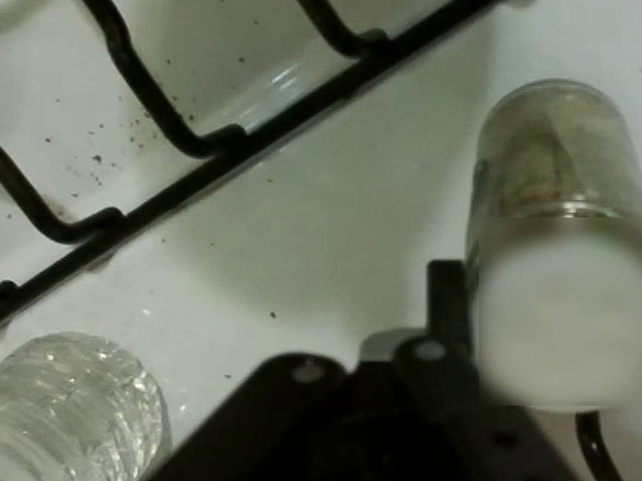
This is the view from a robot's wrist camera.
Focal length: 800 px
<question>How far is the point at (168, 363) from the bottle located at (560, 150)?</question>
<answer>Approx. 18.5 centimeters.</answer>
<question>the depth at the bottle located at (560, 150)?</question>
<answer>Approx. 17.4 centimeters.</answer>
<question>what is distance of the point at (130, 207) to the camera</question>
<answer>Approx. 30.6 centimeters.</answer>
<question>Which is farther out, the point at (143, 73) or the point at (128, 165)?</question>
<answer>The point at (128, 165).</answer>
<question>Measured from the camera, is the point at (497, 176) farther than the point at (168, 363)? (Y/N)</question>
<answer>N.</answer>
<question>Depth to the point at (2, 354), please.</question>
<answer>Approx. 33.2 centimeters.</answer>
